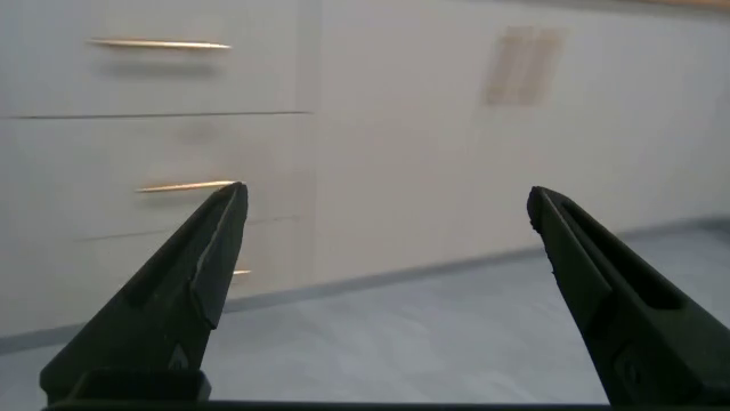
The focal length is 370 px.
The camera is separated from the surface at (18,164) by 50.3 centimeters.
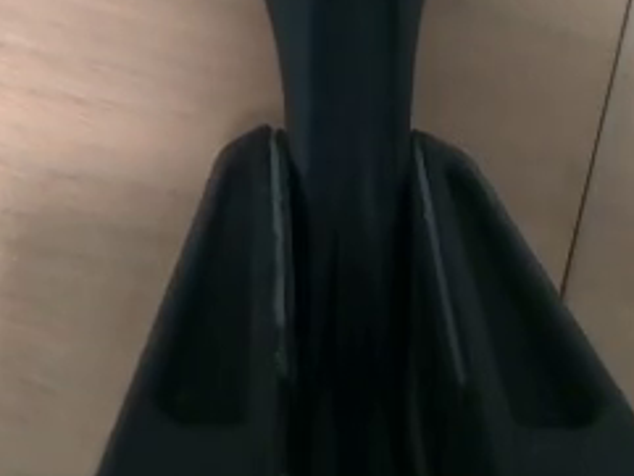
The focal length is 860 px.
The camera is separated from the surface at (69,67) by 12.6 centimeters.
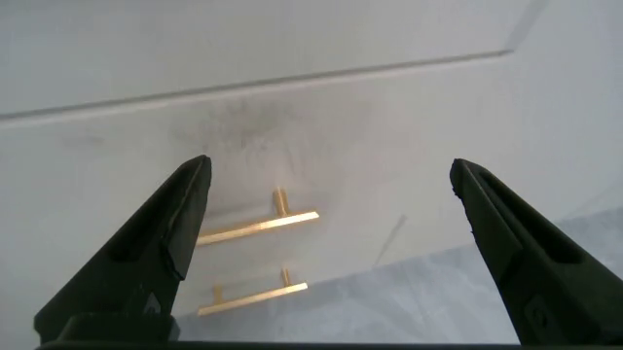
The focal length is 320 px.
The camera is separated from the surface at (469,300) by 62.4 centimeters.
